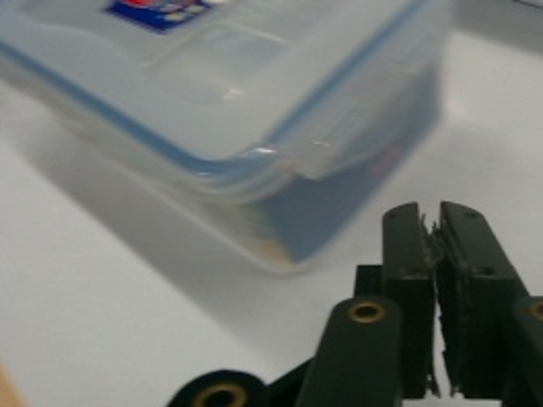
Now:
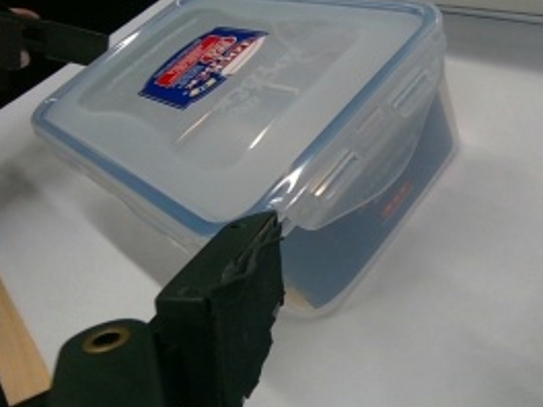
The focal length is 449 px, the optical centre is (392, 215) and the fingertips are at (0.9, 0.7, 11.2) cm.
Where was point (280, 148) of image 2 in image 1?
[278, 89]
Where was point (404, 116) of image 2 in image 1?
[408, 72]
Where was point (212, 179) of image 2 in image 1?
[199, 115]
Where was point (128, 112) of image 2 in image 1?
[89, 29]
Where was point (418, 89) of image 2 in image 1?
[424, 46]
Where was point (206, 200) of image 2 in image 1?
[192, 136]
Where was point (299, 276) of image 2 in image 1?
[285, 228]
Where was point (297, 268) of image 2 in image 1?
[285, 219]
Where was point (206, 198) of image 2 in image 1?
[192, 134]
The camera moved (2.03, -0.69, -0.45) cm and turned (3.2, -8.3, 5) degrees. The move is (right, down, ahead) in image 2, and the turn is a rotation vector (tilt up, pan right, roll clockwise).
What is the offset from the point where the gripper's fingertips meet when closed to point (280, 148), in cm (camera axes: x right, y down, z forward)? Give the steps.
In image 1: (278, 89)
Lens distortion: small
Without the rotation = (278, 89) rotated by (-3.2, 8.3, -5) degrees = (337, 126)
Parallax in x = 337 - 280 = 57 px
Pixels from centre = 337 - 392 = -55 px
Depth = (focal length × move right - pixels from centre × move ahead) / parallax = (449 × 2.03 - (-55) × (-0.45)) / 57 = (911.47 - 24.75) / 57 = 886.72 / 57 = 15.6 cm
Right of the camera = (x - centre x) × depth / focal length = (280 - 392) × 15.6 / 449 = -3.9 cm
Down from the camera = (y - centre y) × depth / focal length = (148 - 215) × 15.6 / 449 = -2.3 cm
Offset = (right, down, depth) - fingertips = (-3.9, -2.3, 15.6) - (0.9, 0.7, 11.2) = (-4.8, -3.0, 4.4) cm
Would closing now pinch that exact spot? no
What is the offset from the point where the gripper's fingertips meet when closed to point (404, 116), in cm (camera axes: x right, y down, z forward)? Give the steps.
In image 1: (408, 72)
Lens distortion: small
Without the rotation = (408, 72) rotated by (-3.2, 8.3, -5) degrees = (462, 94)
Parallax in x = 462 - 404 = 58 px
Pixels from centre = 462 - 392 = 70 px
Depth = (focal length × move right - pixels from centre × move ahead) / parallax = (449 × 2.03 - 70 × (-0.45)) / 58 = (911.47 - (-31.5)) / 58 = 942.97 / 58 = 16.3 cm
Right of the camera = (x - centre x) × depth / focal length = (404 - 392) × 16.3 / 449 = 0.4 cm
Down from the camera = (y - centre y) × depth / focal length = (116 - 215) × 16.3 / 449 = -3.6 cm
Offset = (right, down, depth) - fingertips = (0.4, -3.6, 16.3) - (0.9, 0.7, 11.2) = (-0.5, -4.3, 5.1) cm
Would closing now pinch that exact spot? no
